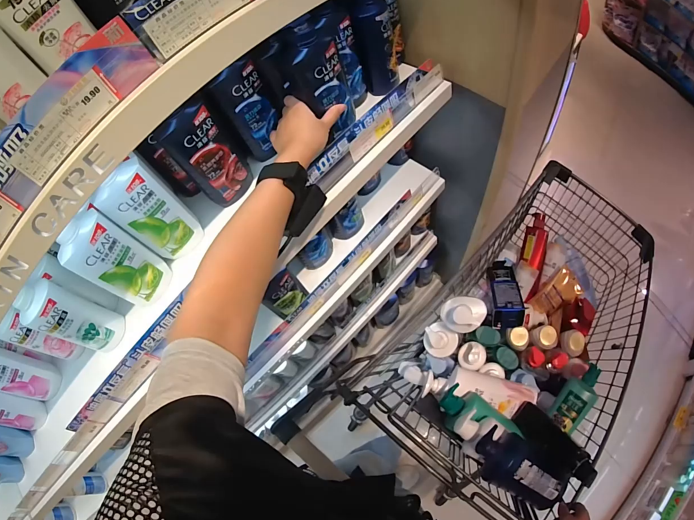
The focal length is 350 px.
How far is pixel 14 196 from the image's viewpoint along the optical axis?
0.554ft

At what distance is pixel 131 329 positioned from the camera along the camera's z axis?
46.6cm

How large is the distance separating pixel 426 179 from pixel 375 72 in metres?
0.333

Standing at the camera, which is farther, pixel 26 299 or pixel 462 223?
pixel 462 223

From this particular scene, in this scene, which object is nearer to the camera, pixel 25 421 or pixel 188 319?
pixel 188 319

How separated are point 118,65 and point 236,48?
95 mm

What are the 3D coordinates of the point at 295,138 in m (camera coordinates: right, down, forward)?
(-0.058, -0.146, 0.398)

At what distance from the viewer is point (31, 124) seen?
15.5 cm

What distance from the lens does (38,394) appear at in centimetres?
39.2

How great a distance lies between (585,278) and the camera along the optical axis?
2.820 feet

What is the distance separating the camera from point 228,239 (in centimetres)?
30.5

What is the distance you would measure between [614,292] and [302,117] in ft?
3.031

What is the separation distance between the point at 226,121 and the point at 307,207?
0.187 metres

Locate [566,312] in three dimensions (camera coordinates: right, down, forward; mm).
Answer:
(536, 117, 713)

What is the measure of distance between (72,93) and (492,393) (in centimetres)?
75.9

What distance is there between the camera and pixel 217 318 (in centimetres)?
26.5

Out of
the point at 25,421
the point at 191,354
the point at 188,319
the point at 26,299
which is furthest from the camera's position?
the point at 25,421

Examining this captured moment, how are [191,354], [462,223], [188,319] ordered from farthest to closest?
[462,223], [188,319], [191,354]

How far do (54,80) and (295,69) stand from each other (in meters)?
0.299

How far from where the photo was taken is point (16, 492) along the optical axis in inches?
13.65

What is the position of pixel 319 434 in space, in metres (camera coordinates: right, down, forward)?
(-0.098, 0.753, 1.363)

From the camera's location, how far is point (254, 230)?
0.318m

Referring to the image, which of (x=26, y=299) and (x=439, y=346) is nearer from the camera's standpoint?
(x=26, y=299)
